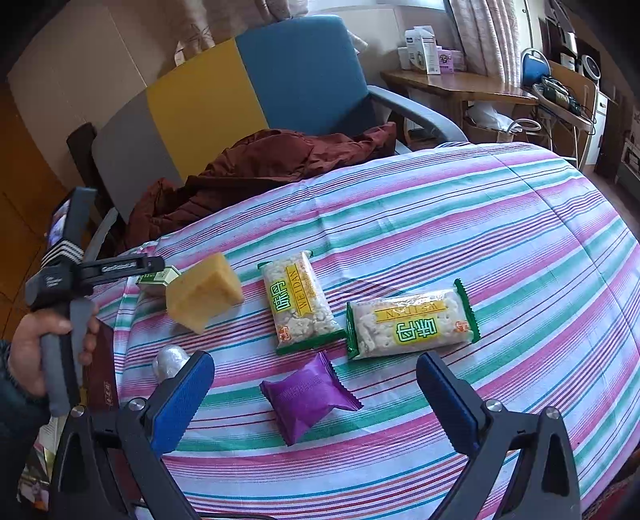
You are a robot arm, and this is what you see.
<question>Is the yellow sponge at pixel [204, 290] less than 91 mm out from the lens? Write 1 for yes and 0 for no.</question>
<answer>0</answer>
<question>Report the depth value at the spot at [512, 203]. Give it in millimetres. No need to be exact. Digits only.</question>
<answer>243</answer>
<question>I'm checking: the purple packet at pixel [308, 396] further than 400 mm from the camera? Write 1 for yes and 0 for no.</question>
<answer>0</answer>
